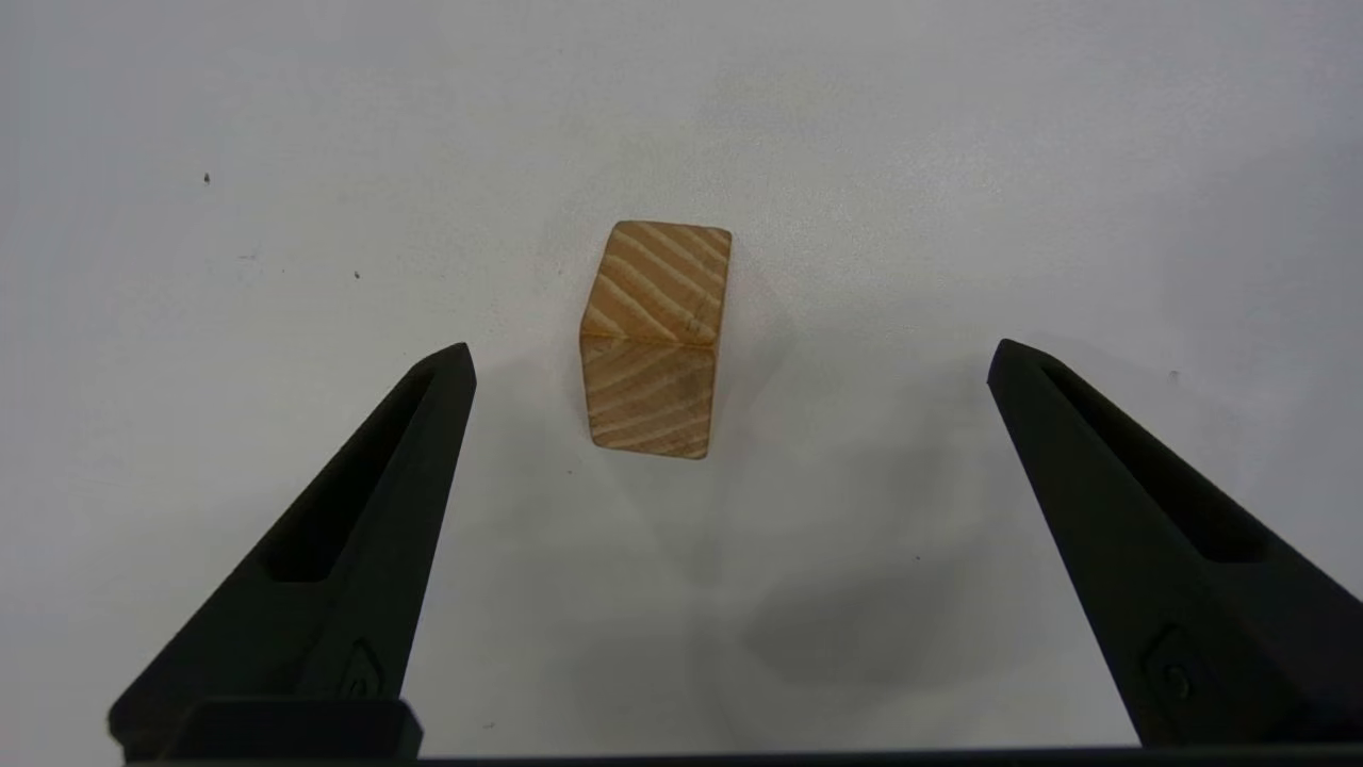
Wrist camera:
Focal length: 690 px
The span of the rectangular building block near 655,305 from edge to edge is 0.025 metres.
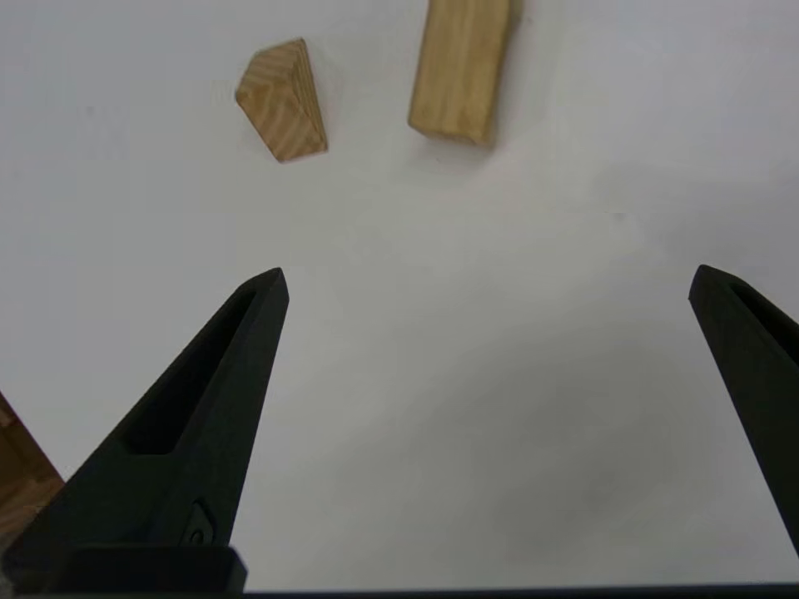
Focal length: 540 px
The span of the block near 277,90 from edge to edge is 0.030 metres.
